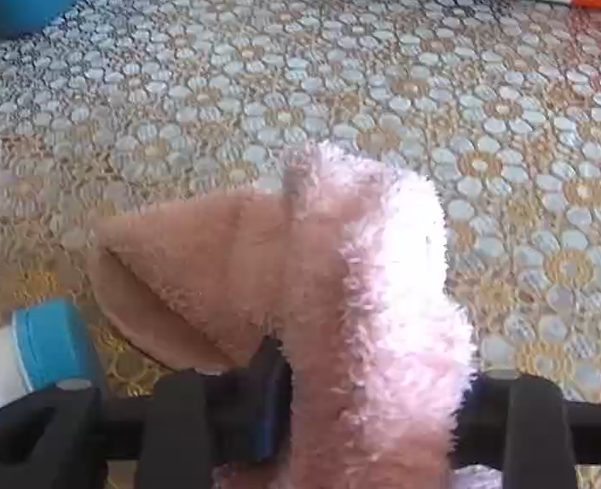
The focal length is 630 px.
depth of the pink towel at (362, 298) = 10.1 cm
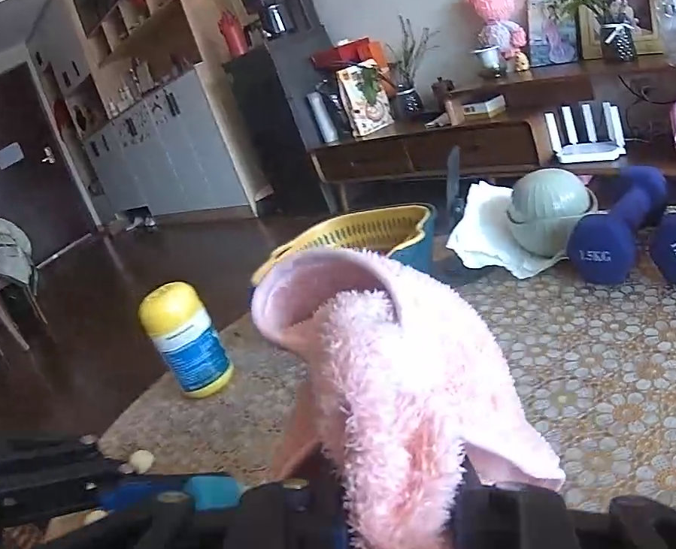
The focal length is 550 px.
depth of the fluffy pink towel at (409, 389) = 11.6 cm
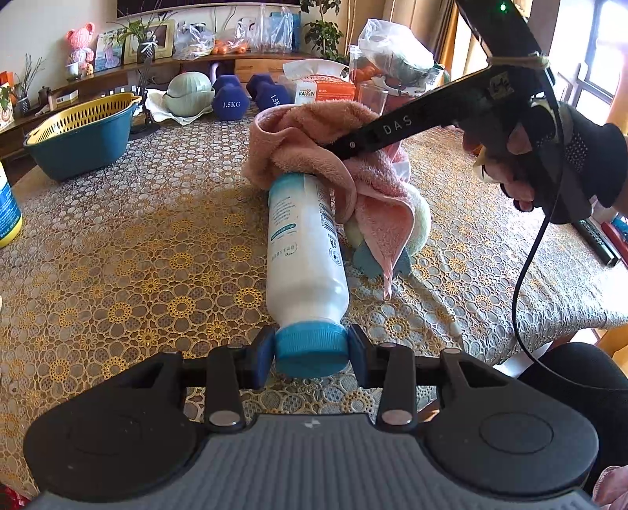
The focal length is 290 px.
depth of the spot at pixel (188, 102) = 42.5 cm
